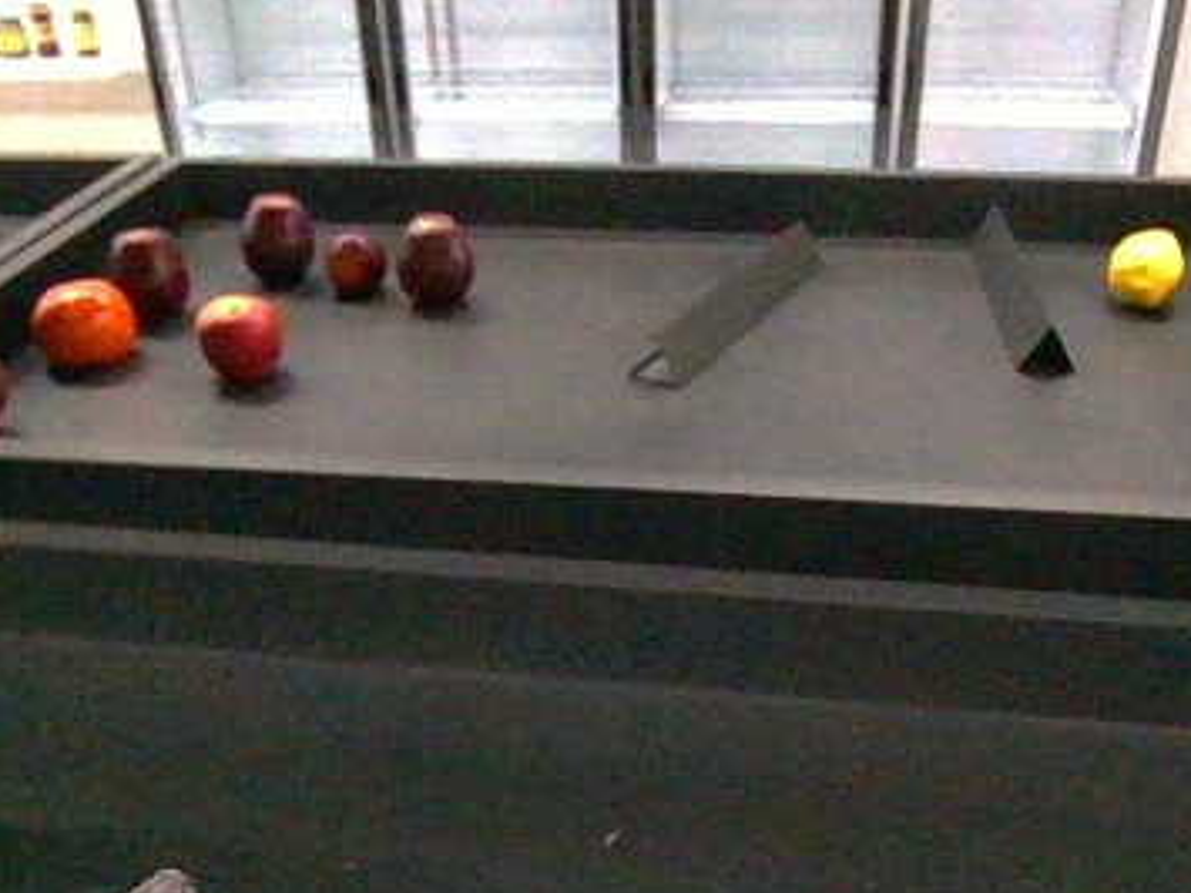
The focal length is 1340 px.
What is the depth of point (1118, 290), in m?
1.324
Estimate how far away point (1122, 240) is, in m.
1.465
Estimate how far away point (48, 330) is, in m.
1.205
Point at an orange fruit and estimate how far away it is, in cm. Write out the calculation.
Location: (85, 320)
Endpoints: (31, 323), (135, 323)
Apparent size = 135 - 31 = 104 px
True size ≈ 9.0 cm
Depth = focal length · true size / apparent size = 1340 · 9.0 / 104 = 116.0 cm
